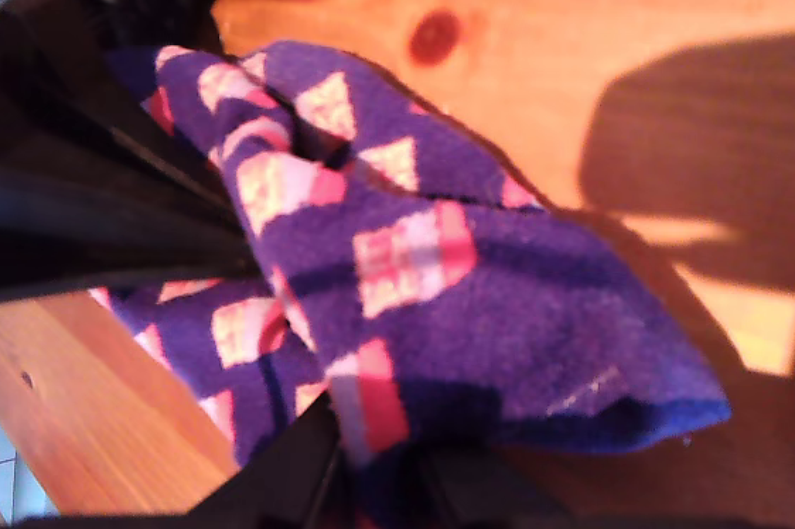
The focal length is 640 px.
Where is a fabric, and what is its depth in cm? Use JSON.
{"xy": [457, 313], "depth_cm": 9.8}
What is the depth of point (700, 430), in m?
0.10
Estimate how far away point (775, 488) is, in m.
0.10
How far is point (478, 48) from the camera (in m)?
0.13
